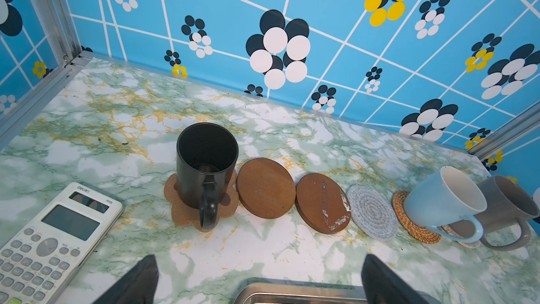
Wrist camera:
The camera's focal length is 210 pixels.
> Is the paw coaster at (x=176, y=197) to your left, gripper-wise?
yes
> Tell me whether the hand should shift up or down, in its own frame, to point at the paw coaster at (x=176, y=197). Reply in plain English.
Move down.
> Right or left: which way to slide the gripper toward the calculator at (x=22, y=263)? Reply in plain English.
Left, as far as I can tell.
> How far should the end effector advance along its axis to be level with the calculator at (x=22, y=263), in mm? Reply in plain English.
Approximately 93 millimeters.
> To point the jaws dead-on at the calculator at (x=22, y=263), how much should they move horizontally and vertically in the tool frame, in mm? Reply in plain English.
The gripper should go 252 millimeters left and 124 millimeters down.
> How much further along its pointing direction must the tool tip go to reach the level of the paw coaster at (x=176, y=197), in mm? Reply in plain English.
About 199 millimeters, forward only.
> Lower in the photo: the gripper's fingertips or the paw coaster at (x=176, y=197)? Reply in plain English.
The gripper's fingertips are lower in the photo.
